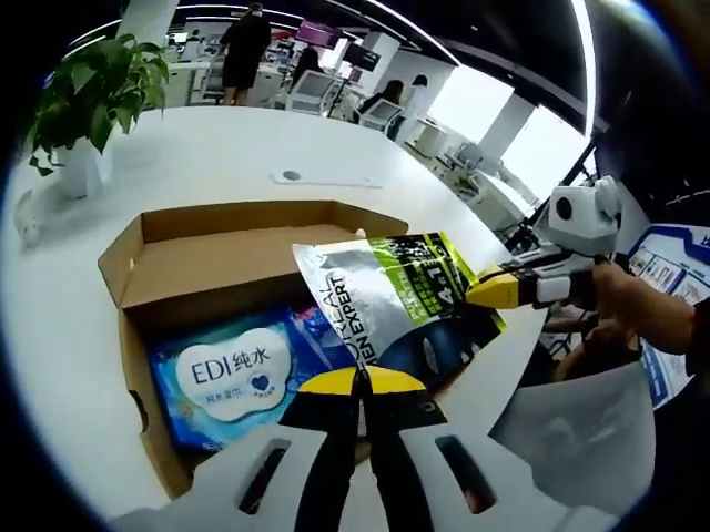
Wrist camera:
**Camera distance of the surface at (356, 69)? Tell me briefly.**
The depth of the surface at (356, 69) is 9.4 feet.

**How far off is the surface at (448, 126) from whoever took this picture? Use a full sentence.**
Relative to the camera, the surface at (448, 126) sits at a depth of 14.8 feet.

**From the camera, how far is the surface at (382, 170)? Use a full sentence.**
The z-distance from the camera to the surface at (382, 170) is 2.3 feet.

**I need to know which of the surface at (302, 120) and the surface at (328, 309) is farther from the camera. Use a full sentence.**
Seen from the camera, of the surface at (302, 120) and the surface at (328, 309) the further one is the surface at (302, 120).

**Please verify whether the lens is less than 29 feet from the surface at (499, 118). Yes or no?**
Yes.

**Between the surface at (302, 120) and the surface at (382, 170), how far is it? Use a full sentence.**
The actual distance between the surface at (382, 170) and the surface at (302, 120) is close to 1.4 feet.

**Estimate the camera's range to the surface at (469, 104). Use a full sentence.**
By my estimate, the surface at (469, 104) is 13.2 feet from the camera.

